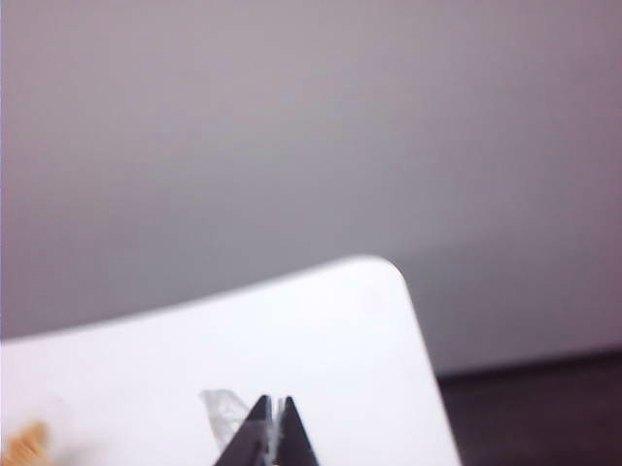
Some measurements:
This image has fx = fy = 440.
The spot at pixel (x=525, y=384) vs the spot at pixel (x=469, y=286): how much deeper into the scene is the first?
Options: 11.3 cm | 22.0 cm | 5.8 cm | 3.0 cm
22.0 cm
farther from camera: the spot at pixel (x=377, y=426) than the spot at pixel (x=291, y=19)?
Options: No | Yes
No
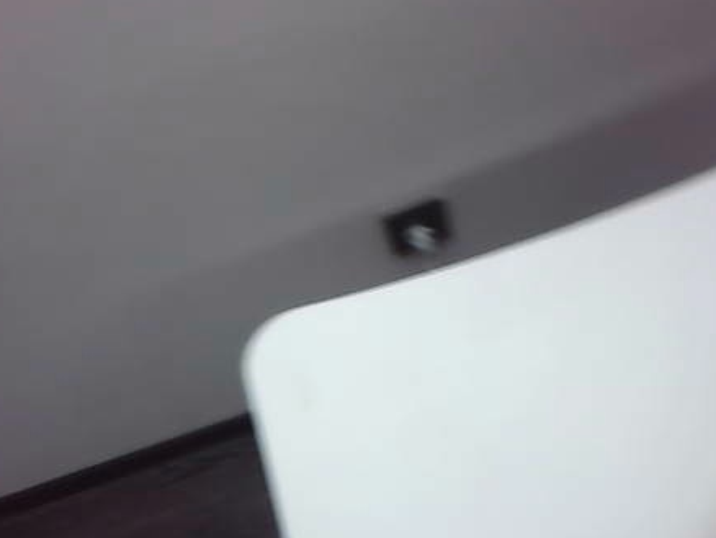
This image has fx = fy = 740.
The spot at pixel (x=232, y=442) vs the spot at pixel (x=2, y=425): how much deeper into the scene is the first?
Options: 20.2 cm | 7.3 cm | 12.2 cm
20.2 cm
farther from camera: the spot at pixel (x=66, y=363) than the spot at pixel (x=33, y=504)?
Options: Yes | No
No
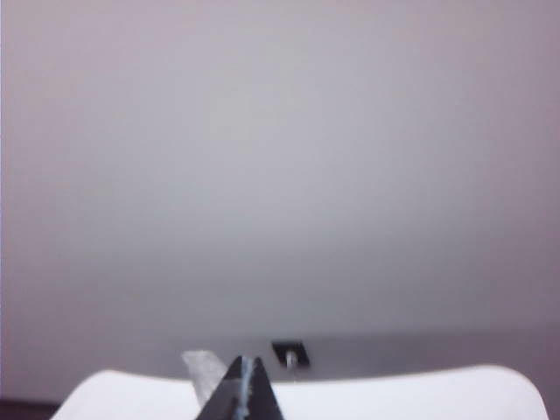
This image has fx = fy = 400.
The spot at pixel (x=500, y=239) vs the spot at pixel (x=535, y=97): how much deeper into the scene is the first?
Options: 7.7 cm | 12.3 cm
12.3 cm
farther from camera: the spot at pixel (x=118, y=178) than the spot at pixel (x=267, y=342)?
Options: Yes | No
No
